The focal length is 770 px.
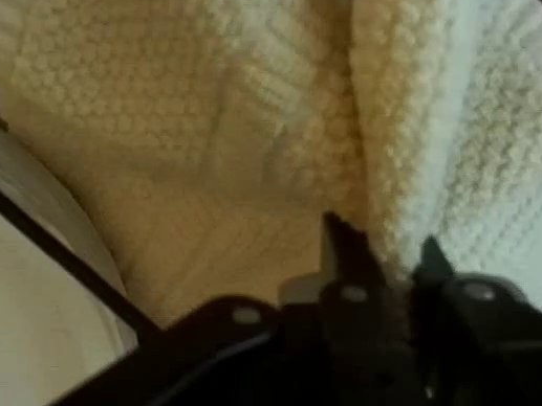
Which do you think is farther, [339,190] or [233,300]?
[339,190]

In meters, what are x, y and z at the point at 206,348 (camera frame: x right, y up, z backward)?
(-0.009, -0.021, -0.111)

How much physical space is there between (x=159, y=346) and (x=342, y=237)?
0.052m

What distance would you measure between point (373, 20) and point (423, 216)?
0.123 feet

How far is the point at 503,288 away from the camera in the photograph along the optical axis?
13.2 centimetres

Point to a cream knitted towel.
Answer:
(172, 27)

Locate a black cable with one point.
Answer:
(14, 215)

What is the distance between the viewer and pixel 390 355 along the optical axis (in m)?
0.104

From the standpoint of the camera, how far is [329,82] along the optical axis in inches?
5.93

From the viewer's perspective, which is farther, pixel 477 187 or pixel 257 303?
pixel 477 187

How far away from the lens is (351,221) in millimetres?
160

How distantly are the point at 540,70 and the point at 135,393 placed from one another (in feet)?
0.326

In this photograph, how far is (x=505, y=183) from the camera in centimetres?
15.8

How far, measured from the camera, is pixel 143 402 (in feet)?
0.326

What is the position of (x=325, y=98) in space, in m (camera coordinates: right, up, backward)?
(0.011, 0.021, -0.151)

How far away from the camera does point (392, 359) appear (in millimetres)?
103

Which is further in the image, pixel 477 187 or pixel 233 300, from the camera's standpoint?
pixel 477 187

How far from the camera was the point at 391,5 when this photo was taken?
130 mm

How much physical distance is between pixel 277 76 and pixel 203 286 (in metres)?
0.067
